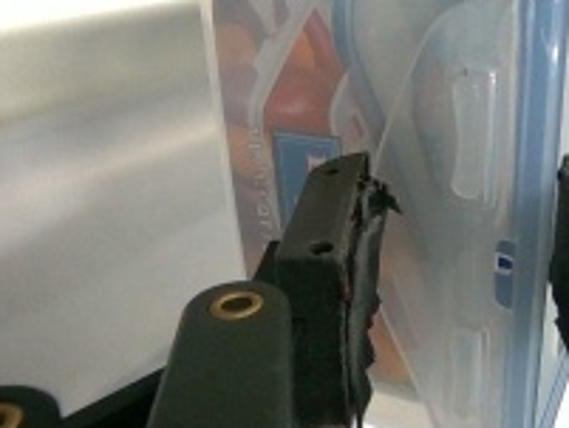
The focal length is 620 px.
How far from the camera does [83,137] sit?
0.216 meters

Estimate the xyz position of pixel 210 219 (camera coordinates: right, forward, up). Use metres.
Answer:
(-0.025, 0.229, -0.002)

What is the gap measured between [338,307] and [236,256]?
15.0 centimetres

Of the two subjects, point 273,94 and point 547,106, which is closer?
point 547,106

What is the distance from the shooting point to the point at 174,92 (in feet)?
0.813

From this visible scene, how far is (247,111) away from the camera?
147 mm

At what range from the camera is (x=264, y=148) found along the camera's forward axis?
14.8 centimetres

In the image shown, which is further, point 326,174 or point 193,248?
point 193,248

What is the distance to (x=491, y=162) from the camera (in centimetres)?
9.4

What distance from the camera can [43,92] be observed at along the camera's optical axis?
20.1 cm

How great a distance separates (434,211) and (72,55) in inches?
5.86

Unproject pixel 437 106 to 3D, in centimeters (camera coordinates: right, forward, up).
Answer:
(2.5, 9.9, 1.8)

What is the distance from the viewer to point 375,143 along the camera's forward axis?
117 millimetres

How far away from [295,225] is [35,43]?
0.153 meters

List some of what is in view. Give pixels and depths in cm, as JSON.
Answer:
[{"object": "container", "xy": [403, 60], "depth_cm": 10.5}]

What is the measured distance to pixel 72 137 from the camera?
214 millimetres

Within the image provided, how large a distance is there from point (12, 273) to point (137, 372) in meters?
0.043

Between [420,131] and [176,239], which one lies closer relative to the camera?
[420,131]
